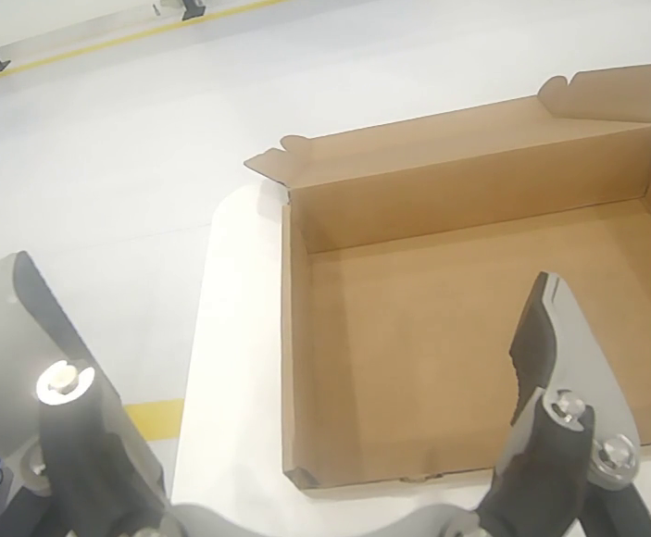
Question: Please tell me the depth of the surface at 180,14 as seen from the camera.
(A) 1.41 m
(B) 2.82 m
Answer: (B) 2.82 m

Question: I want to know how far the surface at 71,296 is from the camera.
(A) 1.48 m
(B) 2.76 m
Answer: (A) 1.48 m

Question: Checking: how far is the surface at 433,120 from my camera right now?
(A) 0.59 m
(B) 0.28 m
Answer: (A) 0.59 m

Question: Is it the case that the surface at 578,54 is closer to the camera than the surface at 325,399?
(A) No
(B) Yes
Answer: (A) No

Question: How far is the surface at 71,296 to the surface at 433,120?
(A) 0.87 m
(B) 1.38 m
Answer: (B) 1.38 m

